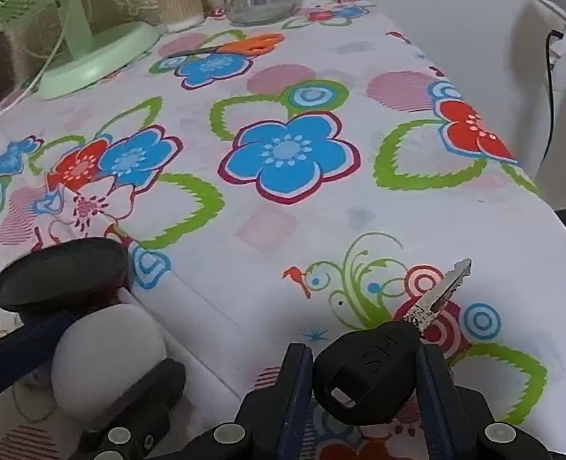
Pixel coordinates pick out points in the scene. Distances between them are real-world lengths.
Q1. Next, the distance between the point at x=232, y=239 and the point at x=539, y=410. Tell me briefly.
A1. Roughly 5.9 inches.

Q2. depth of the point at x=426, y=339
Tell me briefly.
A2. Somewhere near 5.5 inches.

Q3. Given the point at x=539, y=410 and the point at x=244, y=370, return the one closer to the camera. Answer in a sentence.
A3. It looks like the point at x=539, y=410 is nearer.

